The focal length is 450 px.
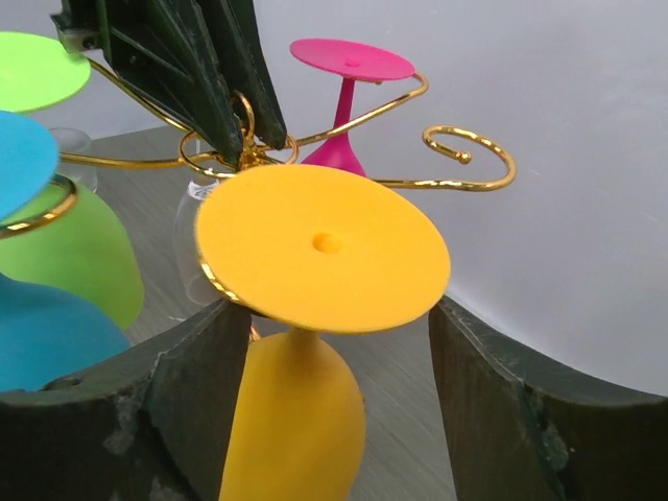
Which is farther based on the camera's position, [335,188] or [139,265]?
[139,265]

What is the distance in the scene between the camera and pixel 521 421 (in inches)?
2.76

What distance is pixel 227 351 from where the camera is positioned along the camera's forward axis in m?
0.123

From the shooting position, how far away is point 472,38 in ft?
1.788

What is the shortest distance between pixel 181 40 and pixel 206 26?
12mm

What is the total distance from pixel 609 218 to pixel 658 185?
0.060 m

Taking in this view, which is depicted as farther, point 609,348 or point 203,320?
point 609,348

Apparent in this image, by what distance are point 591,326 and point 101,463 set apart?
0.613m

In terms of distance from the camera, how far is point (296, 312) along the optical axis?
0.114m

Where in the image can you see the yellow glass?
(317,245)

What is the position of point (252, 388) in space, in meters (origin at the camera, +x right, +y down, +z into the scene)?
(-0.028, 0.047, 0.155)

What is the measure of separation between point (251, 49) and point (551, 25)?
1.386 feet

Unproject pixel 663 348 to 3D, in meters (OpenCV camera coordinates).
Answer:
(0.380, 0.113, 0.507)

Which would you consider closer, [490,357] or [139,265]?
[490,357]

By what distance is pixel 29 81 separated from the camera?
0.658 ft

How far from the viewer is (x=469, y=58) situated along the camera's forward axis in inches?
21.88

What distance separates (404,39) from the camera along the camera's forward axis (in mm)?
606

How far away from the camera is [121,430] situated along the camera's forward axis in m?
0.067
